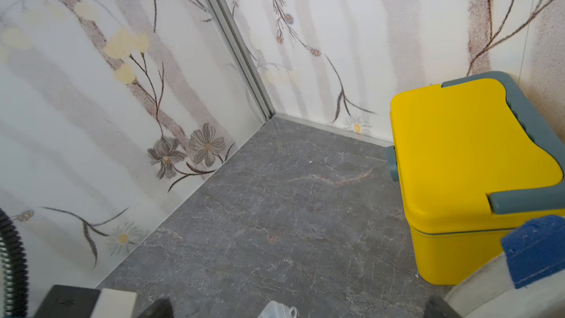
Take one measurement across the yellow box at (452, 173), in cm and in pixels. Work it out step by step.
Real size ≈ 17.5 cm
Opposite edges: (404, 203), (543, 119)
Apparent size = √((543 − 404)² + (203 − 119)²) = 162 px
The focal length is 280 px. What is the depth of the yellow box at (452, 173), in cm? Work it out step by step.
Depth = focal length × real size ÷ apparent size = 280 × 17.5 ÷ 162 = 30.2 cm
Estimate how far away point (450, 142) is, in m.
0.329
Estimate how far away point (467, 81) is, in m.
0.384
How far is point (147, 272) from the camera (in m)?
0.578
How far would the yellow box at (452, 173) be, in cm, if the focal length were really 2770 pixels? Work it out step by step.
Depth = focal length × real size ÷ apparent size = 2770 × 17.5 ÷ 162 = 299.2 cm
